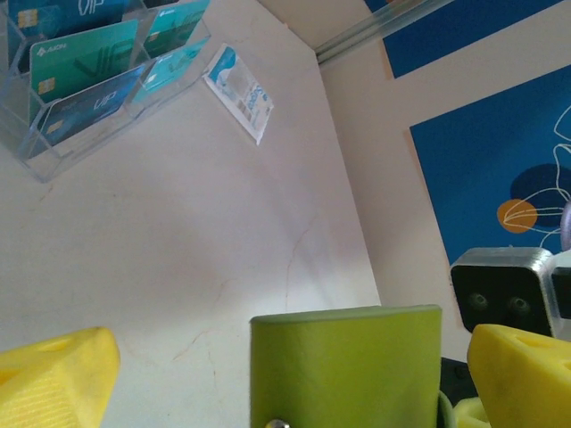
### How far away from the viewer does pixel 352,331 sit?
85mm

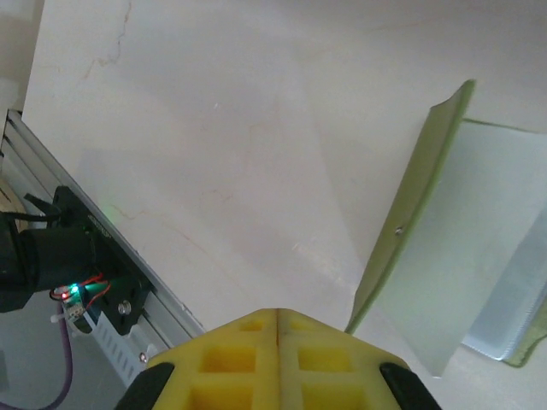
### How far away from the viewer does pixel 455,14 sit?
169mm

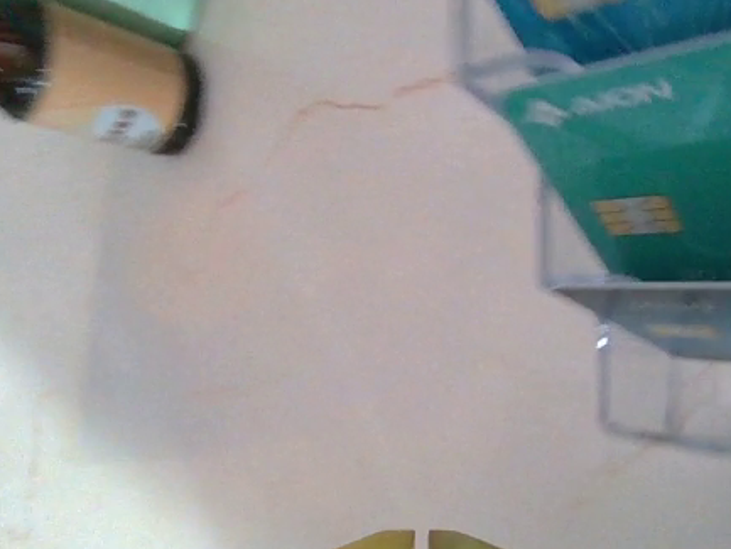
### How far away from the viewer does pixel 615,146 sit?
85mm

